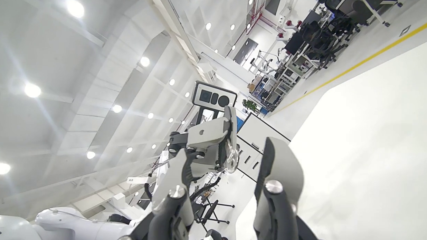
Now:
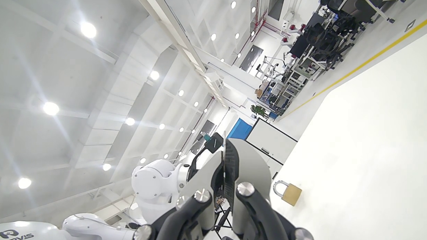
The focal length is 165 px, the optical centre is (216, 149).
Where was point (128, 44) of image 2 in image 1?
[118, 26]
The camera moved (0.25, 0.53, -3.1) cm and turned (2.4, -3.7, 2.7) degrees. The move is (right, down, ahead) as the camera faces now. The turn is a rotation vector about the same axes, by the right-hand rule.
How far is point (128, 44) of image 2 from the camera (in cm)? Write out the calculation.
In image 1: (118, 26)
Lens distortion: too large to triangulate
Estimated depth ≈ 336.5 cm
